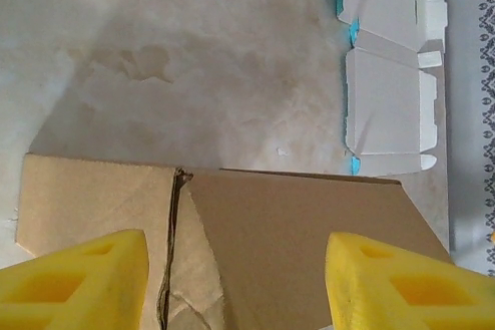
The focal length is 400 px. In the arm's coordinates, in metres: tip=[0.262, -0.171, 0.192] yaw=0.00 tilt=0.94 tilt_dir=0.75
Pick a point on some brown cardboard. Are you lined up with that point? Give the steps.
Brown cardboard: pixel (236, 243)
Where the gripper would land, going straight down: (37, 200)
Gap right in the image ≈ 0.020 m
Gap up in the image ≈ -0.004 m
Image right, in the arm's axes = (cos(yaw), sin(yaw)) = (cos(0.00), sin(0.00)) = (1.000, 0.000)
Image up, in the arm's axes = (-sin(yaw), cos(yaw)) = (0.000, 1.000)
Move = gap right × image right + gap up × image up = 0.020 × (1.000, 0.000) + (-0.004) × (0.000, 1.000) = (0.020, -0.004) m
Goal = tip + move = (0.262, -0.171) + (0.020, -0.004) = (0.282, -0.175) m
Distance to move = √(0.020² + (-0.004)²) = 0.02040 m
Lined up (within 0.02 m)? 0.02040 ≥ 0.02, so no
